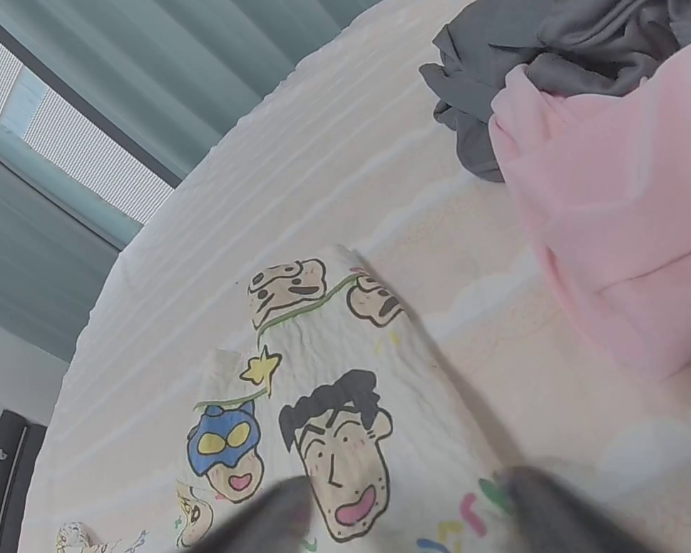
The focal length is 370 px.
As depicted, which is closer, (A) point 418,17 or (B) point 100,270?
(A) point 418,17

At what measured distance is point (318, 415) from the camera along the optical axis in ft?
0.417

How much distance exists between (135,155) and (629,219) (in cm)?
171.6

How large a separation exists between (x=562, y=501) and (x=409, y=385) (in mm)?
61

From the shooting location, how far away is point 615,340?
83 millimetres

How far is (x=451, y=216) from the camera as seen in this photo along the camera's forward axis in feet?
0.561

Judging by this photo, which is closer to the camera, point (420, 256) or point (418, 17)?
point (420, 256)

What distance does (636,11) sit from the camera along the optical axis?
9.3 centimetres

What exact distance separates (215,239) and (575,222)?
1.350ft

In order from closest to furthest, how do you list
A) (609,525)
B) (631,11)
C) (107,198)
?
(609,525), (631,11), (107,198)

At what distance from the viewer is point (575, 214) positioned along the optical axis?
3.67 inches

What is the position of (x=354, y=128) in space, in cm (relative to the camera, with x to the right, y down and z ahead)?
(0.6, -13.7, 33.1)

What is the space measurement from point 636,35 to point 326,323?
0.572 ft

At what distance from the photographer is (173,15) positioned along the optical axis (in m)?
1.021

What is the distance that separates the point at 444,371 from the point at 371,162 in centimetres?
18.0

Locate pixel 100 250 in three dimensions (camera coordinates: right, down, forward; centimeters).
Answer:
(-114.5, -12.7, 158.7)

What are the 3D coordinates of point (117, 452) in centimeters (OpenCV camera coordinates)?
(-22.9, 16.8, 31.6)

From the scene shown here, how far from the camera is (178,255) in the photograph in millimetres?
537

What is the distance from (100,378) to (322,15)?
45.97 inches

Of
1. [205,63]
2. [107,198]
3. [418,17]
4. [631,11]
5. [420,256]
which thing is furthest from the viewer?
[107,198]

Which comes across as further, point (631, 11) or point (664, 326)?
point (631, 11)

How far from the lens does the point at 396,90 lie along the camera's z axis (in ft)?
1.046

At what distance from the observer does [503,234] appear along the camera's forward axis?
0.143 metres
